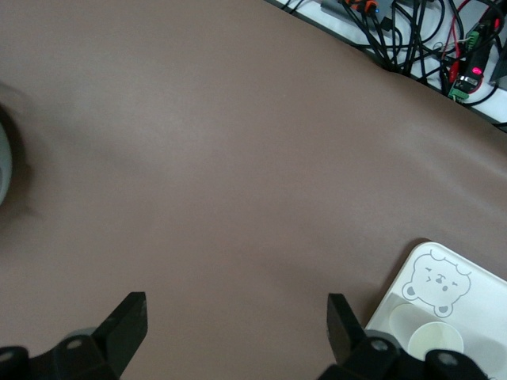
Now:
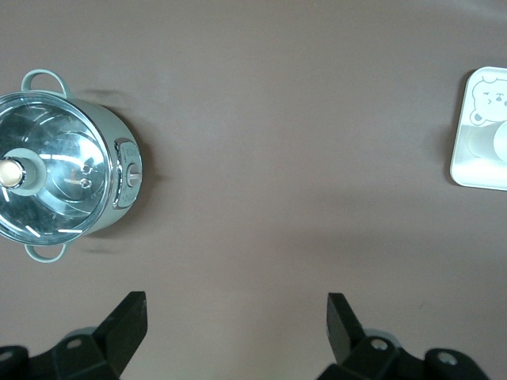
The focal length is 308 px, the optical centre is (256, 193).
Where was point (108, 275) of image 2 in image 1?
out of view
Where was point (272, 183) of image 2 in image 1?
[157, 270]
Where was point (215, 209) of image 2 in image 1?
[80, 273]
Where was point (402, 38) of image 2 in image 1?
[364, 173]
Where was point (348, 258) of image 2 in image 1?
out of view
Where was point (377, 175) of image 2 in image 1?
[280, 309]
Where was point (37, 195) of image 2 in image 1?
out of view
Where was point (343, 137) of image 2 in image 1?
[258, 252]
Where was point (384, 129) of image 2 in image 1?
[307, 262]
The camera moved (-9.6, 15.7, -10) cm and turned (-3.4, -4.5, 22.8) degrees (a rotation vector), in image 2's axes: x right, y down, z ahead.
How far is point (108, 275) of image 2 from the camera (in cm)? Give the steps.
Match in image 1: out of view, so can't triangulate
Depth by eye ~ 63.4 cm
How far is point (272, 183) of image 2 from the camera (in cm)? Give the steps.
Match in image 1: (157, 270)
Lens distortion: small
Without the rotation = (157, 270) rotated by (3.4, 4.5, -22.8) degrees = (216, 277)
Disparity in y = 277 - 183 = 94 px
Pixels from centre = 277 - 193 = 84 px
Depth = (focal length * move down - pixels from centre * move ahead) / disparity = (308 * 15.7 - 84 * (-10)) / 94 = (4835.6 - (-840)) / 94 = 5675.6 / 94 = 60.4 cm
